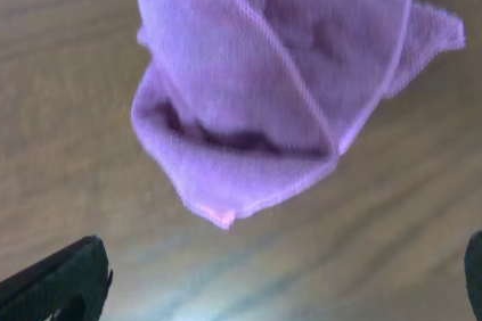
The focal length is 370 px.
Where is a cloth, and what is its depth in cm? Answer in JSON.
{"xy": [272, 75], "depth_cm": 17.5}
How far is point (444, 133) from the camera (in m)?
0.208
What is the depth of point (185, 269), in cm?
20.7
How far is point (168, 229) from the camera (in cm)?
21.0
